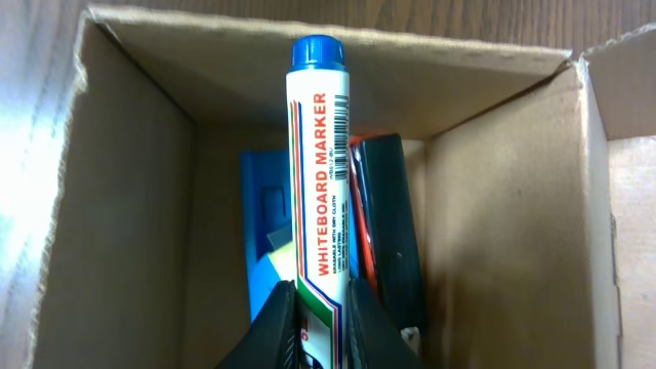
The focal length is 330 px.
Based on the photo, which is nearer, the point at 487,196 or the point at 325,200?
the point at 325,200

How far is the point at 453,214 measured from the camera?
16.1 centimetres

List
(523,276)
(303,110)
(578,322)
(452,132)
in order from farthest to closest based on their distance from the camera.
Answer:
(452,132) → (523,276) → (578,322) → (303,110)

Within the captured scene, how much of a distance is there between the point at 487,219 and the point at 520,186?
0.89 inches

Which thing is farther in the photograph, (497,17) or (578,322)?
(497,17)

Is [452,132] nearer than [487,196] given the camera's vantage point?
No

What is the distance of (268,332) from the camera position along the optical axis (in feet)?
0.21

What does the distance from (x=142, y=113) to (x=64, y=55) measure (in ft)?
0.34

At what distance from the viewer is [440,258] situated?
172mm

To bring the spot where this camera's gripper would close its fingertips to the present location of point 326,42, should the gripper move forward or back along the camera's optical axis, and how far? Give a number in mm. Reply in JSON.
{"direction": "back", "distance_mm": 22}

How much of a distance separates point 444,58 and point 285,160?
96 mm

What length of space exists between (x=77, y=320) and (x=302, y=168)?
2.85 inches

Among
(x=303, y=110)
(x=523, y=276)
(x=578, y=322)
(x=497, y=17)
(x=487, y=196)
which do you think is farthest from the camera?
(x=497, y=17)

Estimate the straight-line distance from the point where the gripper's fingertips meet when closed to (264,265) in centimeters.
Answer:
6.1

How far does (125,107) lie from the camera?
0.340ft

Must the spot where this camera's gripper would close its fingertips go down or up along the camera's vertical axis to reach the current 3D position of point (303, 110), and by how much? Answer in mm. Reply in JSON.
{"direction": "up", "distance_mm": 51}

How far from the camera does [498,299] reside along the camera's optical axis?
12.8cm

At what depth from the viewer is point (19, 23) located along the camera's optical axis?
0.17 m

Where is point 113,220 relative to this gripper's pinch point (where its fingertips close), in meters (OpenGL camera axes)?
(-0.065, 0.023, -0.006)

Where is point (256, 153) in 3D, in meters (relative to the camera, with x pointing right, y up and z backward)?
(-0.034, 0.015, -0.167)

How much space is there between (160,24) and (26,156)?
14.3 cm

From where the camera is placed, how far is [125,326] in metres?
0.11

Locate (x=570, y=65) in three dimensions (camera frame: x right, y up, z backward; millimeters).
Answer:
(72, 35, -97)

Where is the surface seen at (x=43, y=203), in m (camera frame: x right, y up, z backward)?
(-0.142, -0.010, -0.167)

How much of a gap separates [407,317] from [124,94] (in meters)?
0.14

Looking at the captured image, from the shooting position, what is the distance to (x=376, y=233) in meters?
0.15

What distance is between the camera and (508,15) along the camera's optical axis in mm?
209
